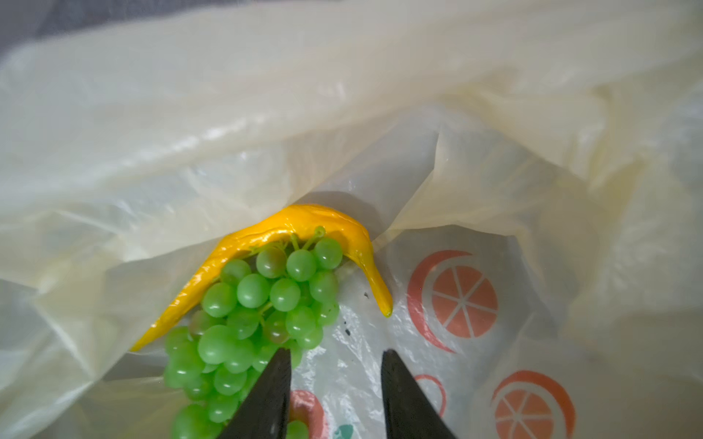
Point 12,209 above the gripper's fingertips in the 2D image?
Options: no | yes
yes

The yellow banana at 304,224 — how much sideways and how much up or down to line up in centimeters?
1.8 cm to the left; 1.5 cm up

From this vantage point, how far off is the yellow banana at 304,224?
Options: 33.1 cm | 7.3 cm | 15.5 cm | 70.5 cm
15.5 cm

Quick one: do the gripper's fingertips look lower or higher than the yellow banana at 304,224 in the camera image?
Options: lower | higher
lower

